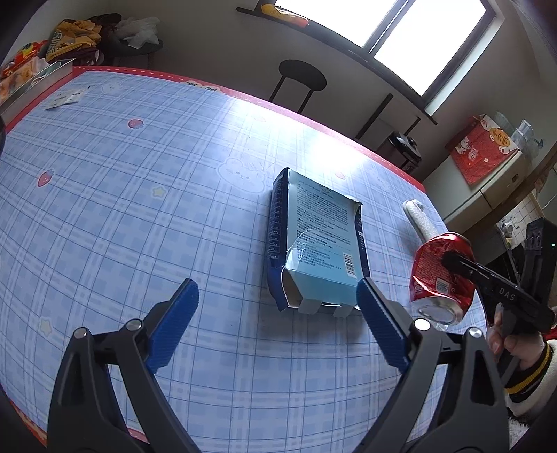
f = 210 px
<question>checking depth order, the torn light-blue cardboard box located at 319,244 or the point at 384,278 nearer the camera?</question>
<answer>torn light-blue cardboard box located at 319,244</answer>
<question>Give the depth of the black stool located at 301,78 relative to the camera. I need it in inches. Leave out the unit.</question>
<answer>34.1</answer>
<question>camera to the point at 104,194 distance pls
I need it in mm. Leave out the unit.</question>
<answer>174</answer>
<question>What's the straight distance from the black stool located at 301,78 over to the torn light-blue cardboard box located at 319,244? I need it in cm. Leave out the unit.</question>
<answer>97.0</answer>
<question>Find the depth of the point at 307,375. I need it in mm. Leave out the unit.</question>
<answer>165</answer>
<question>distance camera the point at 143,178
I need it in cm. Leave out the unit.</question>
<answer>20.7</answer>
